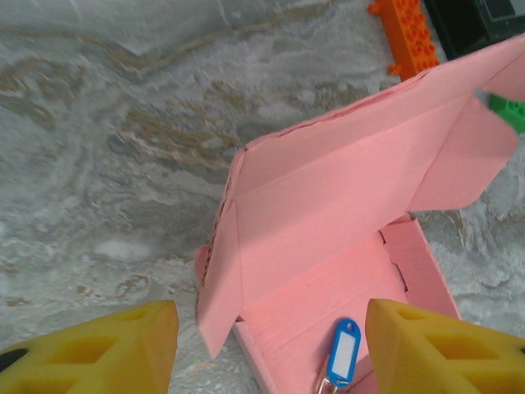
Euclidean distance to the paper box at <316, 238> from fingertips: 9.7 cm.
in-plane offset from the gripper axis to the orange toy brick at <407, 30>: Right 12.9 cm, then up 8.4 cm.
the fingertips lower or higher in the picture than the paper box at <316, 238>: Lower.
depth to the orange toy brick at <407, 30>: 30.1 cm.
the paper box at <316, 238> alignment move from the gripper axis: Right 2.6 cm, then down 2.9 cm.
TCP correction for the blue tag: Right 5.9 cm, then down 13.1 cm.
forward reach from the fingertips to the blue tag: 10.6 cm.
